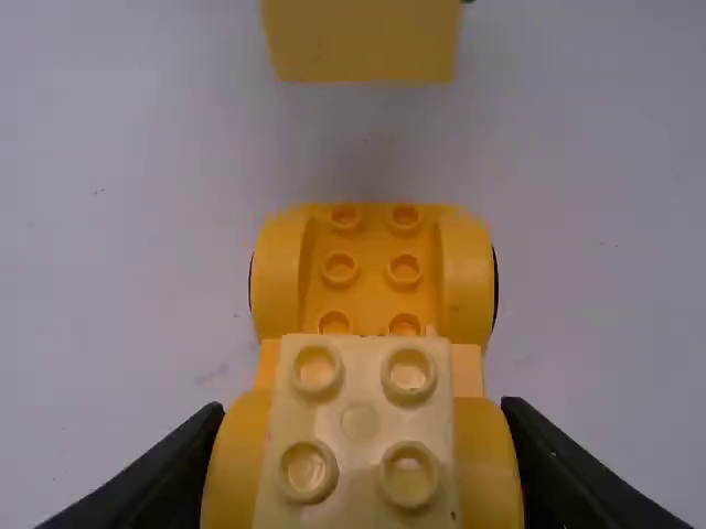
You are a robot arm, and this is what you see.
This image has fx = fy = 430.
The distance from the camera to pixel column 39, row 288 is 5 inches.
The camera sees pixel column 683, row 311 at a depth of 5 inches.
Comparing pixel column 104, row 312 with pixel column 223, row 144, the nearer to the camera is pixel column 104, row 312.
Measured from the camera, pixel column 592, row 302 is 5 inches away.
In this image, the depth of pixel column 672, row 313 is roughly 5 inches.
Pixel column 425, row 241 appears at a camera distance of 4 inches.
